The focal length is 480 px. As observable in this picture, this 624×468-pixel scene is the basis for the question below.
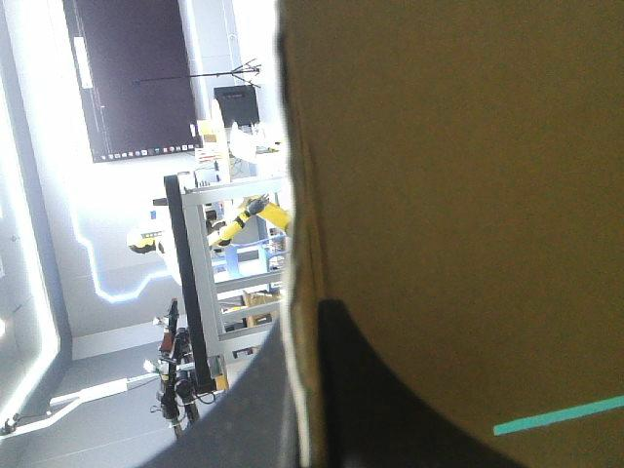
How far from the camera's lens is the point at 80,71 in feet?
15.106

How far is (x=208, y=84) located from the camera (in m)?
4.890

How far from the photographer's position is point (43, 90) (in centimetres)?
457.2

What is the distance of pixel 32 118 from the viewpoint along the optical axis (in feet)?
15.054

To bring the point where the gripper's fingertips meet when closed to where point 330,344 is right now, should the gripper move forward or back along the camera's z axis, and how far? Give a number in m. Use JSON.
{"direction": "back", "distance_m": 0.026}

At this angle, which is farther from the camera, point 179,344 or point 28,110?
point 28,110

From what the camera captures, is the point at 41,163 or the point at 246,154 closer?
the point at 246,154

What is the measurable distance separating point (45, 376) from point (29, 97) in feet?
8.607

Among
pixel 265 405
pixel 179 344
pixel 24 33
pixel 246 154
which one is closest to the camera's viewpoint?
pixel 265 405

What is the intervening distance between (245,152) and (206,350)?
1793 mm

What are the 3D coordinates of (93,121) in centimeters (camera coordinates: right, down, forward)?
(-208.2, -86.1, 470.8)

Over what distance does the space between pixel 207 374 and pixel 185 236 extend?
49.5 cm

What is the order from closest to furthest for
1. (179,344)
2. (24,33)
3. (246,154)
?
(179,344) → (246,154) → (24,33)

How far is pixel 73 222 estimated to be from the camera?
4.840 metres

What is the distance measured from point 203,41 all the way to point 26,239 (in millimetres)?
2510

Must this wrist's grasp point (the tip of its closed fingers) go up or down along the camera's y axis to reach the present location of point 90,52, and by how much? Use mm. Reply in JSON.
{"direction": "up", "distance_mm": 1528}

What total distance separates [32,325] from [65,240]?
0.852 meters

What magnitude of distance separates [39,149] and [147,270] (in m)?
1.559

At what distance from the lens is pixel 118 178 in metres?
4.857

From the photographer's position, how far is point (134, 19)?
463.8 cm

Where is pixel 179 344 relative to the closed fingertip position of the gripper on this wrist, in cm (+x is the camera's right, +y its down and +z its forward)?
(-49.5, 48.7, 174.4)

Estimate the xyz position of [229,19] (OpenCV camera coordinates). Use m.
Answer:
(-0.783, -1.898, 4.835)

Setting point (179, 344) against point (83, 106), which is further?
point (83, 106)

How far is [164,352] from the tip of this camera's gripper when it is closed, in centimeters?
188.0

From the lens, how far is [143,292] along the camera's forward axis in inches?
201.29

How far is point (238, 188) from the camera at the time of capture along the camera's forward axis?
159.2 centimetres

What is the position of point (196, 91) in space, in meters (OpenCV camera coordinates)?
(-1.128, -1.203, 4.886)
